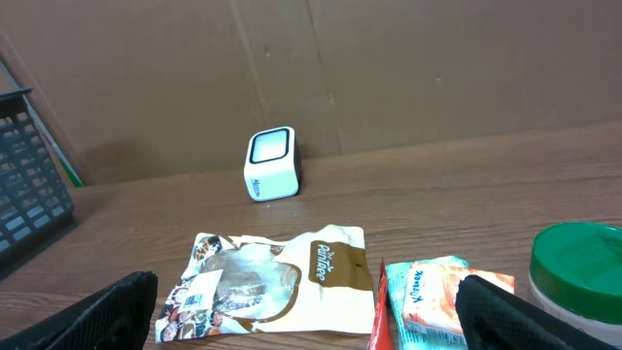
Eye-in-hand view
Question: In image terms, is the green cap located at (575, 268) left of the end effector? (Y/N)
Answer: N.

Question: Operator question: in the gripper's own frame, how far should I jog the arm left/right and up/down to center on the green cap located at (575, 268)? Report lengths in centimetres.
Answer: The gripper should go 16.4 centimetres right and 6.1 centimetres down.

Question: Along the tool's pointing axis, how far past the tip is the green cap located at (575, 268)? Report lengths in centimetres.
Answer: Something like 7.9 centimetres.

